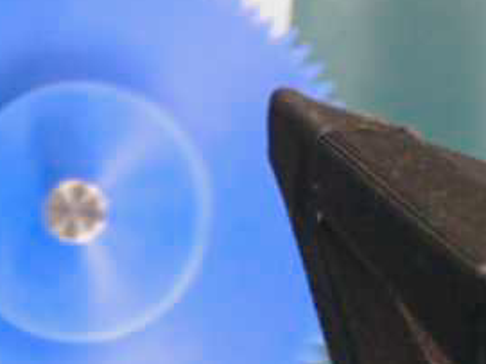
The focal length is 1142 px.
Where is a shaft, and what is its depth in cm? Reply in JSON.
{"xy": [76, 210], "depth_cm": 20.1}
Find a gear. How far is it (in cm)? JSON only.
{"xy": [135, 363], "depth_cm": 22.3}
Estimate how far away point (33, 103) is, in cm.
21.5
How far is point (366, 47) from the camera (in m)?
0.295
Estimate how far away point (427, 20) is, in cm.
29.5
